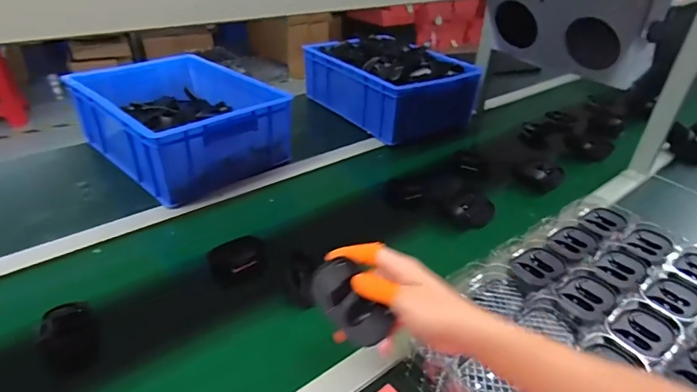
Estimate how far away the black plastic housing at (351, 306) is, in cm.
43.1
